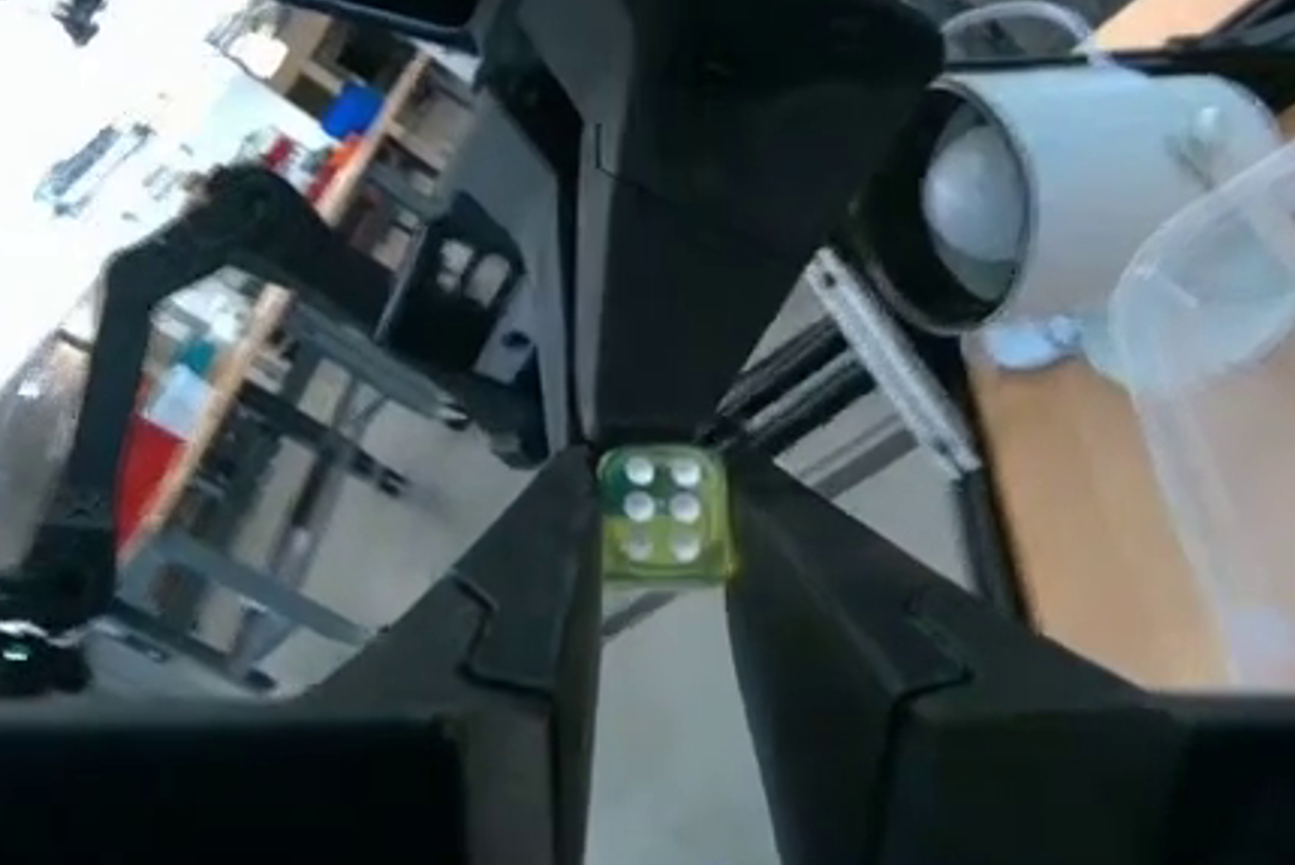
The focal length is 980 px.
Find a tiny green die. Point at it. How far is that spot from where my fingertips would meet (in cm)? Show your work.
Where the fingertips would meet: at (674, 496), depth ≈ 10.9 cm
Tiny green die: at (667, 516), depth ≈ 10.7 cm
Forward = object depth - fingertip depth = 10.7 - 10.9 = -0.2 cm
Right of the fingertips ≈ -0.1 cm
Down from the fingertips ≈ 0.2 cm
Distance = sqrt(forward^2 + right^2 + down^2) = sqrt((-0.2)^2 + (-0.1)^2 + 0.2^2) = 0.3 cm
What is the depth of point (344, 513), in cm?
394.6
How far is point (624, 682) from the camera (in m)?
2.180
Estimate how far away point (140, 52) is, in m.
4.859
